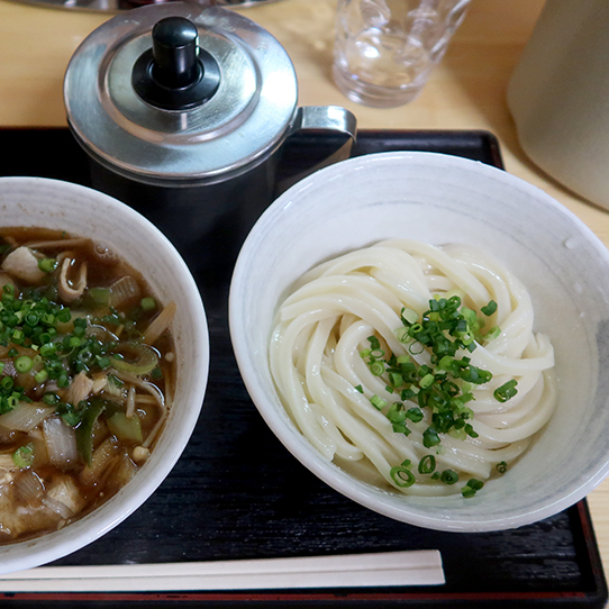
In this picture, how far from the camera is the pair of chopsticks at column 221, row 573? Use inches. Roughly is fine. 11 inches
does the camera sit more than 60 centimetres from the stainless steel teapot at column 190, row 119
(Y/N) N
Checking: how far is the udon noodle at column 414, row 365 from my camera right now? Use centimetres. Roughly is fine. 28 centimetres
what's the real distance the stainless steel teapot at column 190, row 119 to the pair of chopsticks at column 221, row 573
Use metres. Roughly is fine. 0.19 metres
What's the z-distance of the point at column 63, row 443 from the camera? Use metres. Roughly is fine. 0.28 metres
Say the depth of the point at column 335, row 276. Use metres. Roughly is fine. 0.31 metres
